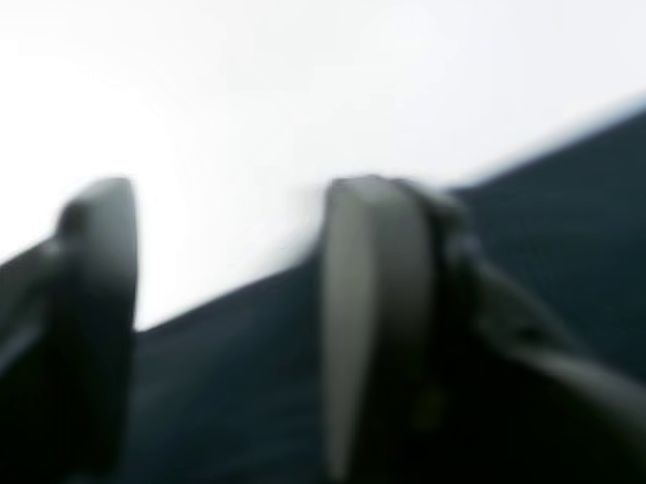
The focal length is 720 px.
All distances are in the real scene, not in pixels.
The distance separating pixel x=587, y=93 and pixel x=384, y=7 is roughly 0.078 m.
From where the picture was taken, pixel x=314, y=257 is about 0.231 m away.
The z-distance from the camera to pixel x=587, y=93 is 0.256 m.
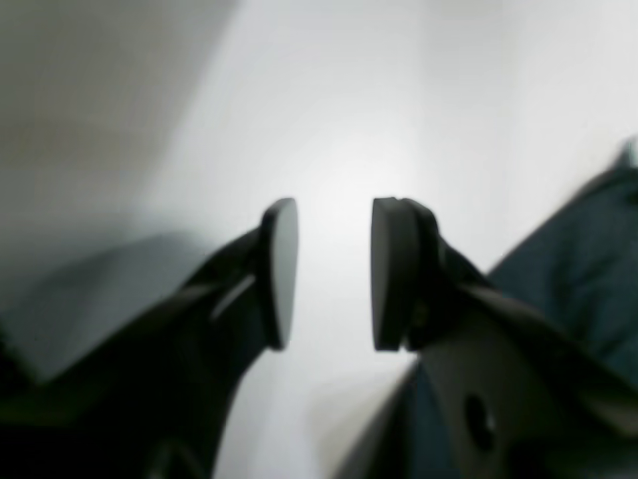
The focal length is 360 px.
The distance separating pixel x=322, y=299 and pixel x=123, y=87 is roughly 0.109 m.
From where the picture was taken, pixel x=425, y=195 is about 0.199 m away.
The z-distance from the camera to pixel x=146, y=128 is 0.127 m.
